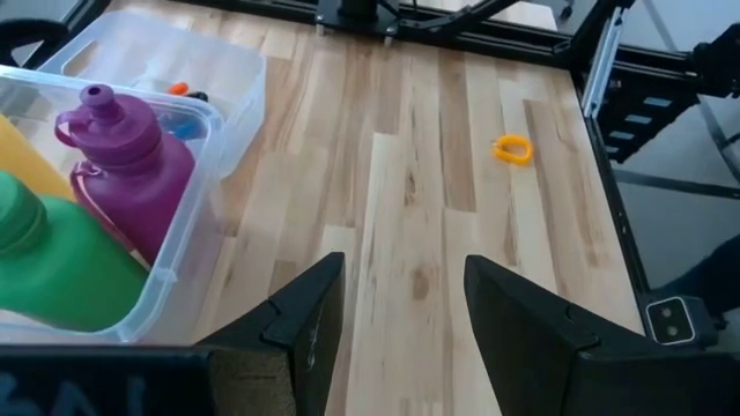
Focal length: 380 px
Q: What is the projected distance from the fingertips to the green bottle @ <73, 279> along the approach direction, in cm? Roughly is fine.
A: 10
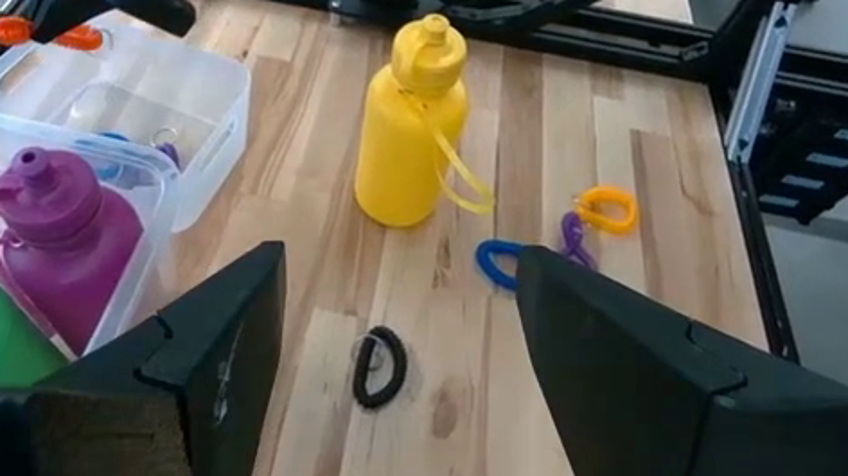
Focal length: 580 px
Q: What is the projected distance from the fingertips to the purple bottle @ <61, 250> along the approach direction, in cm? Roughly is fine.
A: 17
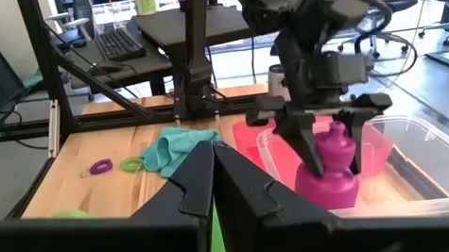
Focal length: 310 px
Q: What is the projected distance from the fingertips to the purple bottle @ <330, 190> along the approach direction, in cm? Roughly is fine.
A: 19
